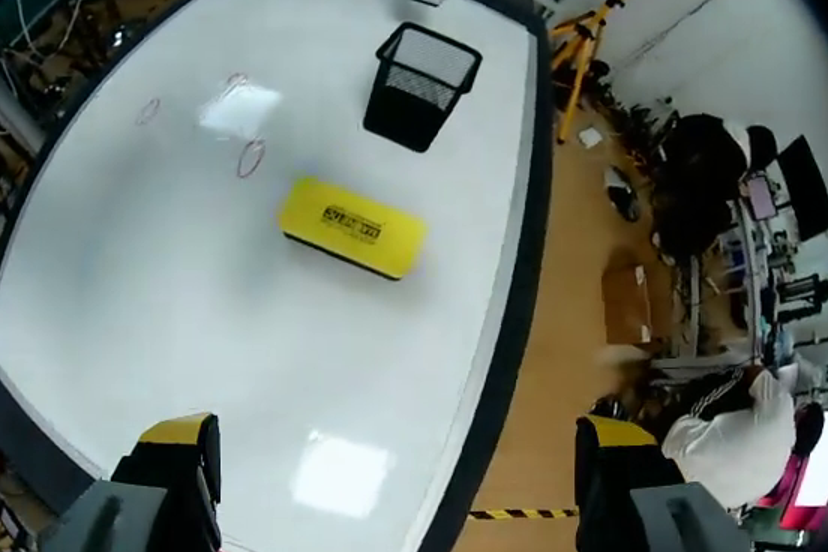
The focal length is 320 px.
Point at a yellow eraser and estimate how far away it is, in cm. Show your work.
Position in the image: (354, 228)
Opposite edges: (286, 200), (417, 253)
Apparent size = √((417 - 286)² + (253 - 200)²) = 141 px
True size ≈ 11.3 cm
Distance from the camera = focal length · true size / apparent size = 320 · 11.3 / 141 = 25.6 cm
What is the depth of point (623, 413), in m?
1.216
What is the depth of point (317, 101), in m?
0.284
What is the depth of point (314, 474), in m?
0.219
